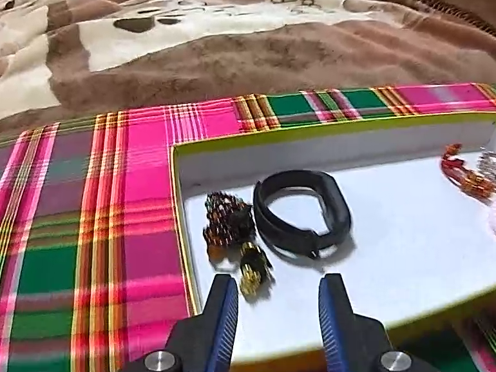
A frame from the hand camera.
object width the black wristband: 55 mm
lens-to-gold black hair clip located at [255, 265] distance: 204 mm
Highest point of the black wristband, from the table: 18 mm
